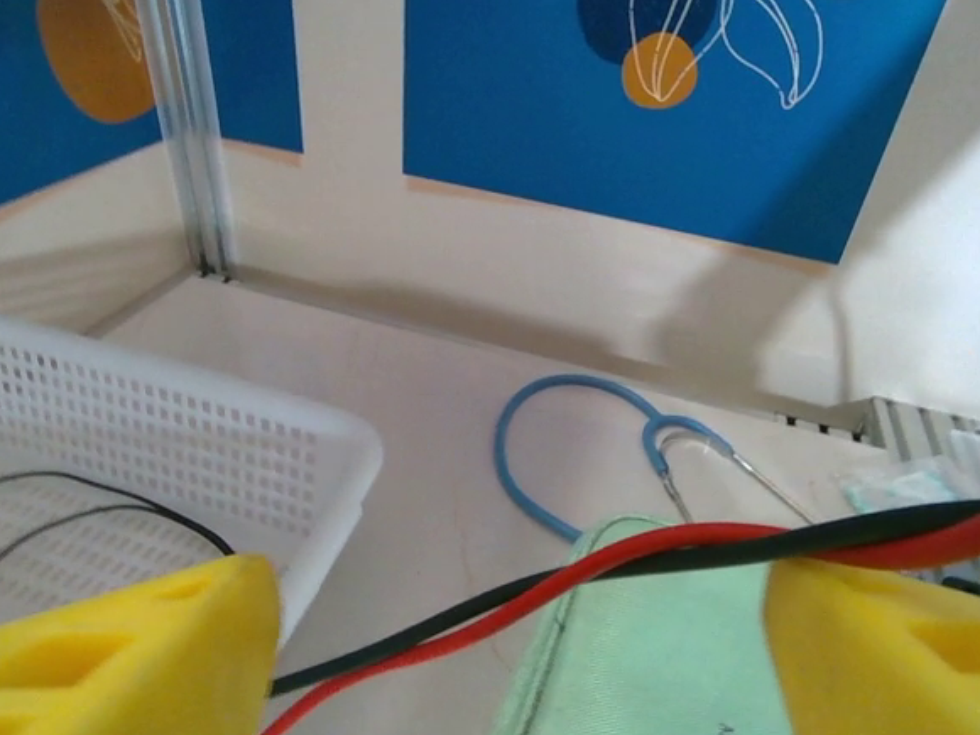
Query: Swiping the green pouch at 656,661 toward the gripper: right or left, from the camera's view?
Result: left
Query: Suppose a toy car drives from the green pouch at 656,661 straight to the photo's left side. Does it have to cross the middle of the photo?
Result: yes
